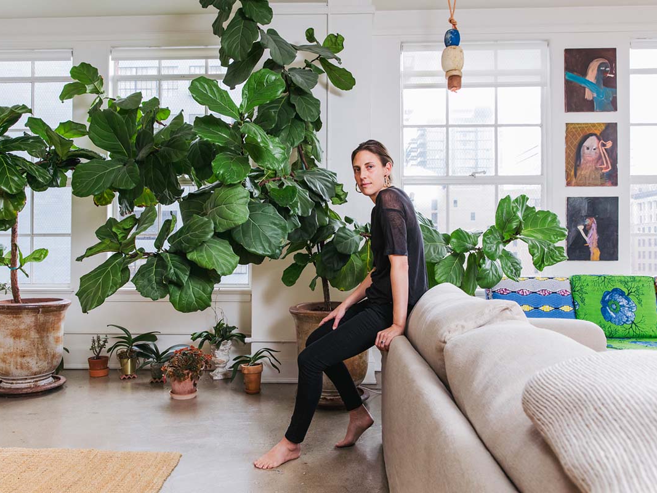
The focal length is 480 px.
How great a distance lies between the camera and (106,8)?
12.4 ft

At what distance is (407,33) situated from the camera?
3822 millimetres

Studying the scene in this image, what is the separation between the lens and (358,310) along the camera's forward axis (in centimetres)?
227

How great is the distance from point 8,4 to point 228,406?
354cm

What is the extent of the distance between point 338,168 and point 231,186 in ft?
4.28

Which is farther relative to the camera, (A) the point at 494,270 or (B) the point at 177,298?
(A) the point at 494,270

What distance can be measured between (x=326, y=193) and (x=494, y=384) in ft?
6.66

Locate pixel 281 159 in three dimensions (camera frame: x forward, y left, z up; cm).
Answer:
(248, 25, 45)

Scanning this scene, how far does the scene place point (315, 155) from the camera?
127 inches

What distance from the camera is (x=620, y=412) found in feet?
1.62

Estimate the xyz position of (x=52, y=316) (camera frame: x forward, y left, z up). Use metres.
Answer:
(3.20, 1.88, -0.47)

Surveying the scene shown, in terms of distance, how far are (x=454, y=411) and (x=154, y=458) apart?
1.70 metres

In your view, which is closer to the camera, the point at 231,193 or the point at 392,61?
the point at 231,193

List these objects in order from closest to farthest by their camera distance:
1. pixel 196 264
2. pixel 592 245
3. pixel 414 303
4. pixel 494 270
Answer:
1. pixel 414 303
2. pixel 196 264
3. pixel 494 270
4. pixel 592 245

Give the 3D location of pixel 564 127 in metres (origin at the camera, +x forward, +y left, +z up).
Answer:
(3.81, -1.84, 0.93)

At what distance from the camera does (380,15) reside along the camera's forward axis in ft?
12.5

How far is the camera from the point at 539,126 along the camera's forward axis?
3890 millimetres

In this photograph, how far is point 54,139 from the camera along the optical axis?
9.89ft

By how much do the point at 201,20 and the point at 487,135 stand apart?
249 cm

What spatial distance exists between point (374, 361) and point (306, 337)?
82 centimetres

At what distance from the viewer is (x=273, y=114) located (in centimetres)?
264

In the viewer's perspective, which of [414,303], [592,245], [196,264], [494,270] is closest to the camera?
[414,303]
